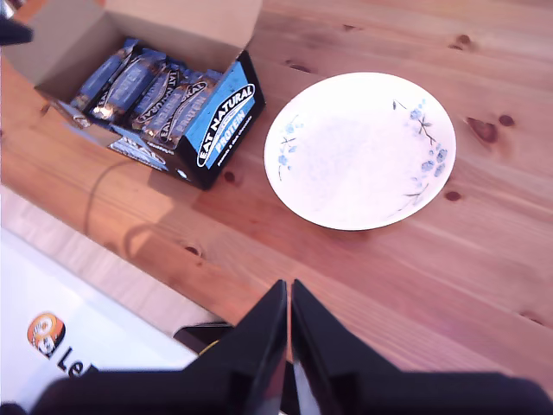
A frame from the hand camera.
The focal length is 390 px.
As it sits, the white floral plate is 3.6 cm tall.
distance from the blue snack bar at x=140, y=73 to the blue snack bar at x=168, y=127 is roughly 11.0 cm
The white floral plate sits 43.4 cm from the camera.
